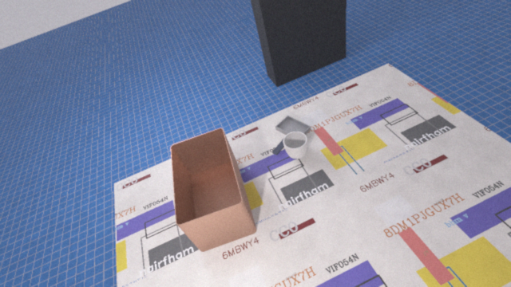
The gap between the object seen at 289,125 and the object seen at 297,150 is 8 millimeters.
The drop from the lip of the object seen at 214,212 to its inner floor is 141 millimeters.
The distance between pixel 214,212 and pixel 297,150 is 307 millimeters.
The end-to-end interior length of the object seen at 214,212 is 249 millimeters.
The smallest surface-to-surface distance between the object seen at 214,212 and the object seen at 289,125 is 167 millimeters.
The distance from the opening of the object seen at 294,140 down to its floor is 47 millimeters.
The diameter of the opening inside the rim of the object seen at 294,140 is 62 millimeters.
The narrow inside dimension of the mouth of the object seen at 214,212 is 146 millimeters.
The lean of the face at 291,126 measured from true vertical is 90°.
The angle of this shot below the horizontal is 46°.
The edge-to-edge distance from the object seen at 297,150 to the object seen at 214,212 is 145 millimeters.
